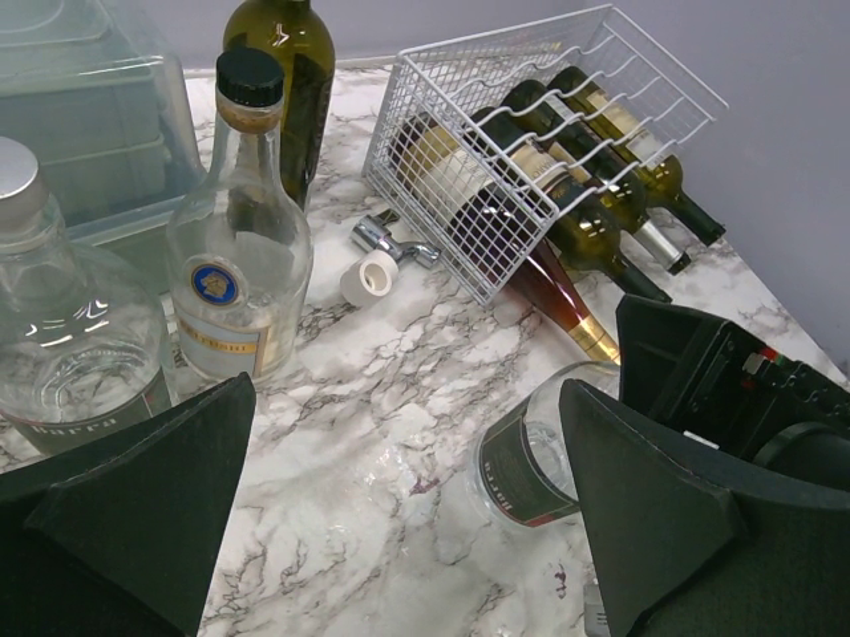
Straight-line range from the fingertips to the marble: eleven inches.
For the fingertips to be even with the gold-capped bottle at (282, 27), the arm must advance eleven inches.
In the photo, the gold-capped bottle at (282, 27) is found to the left of the gripper.
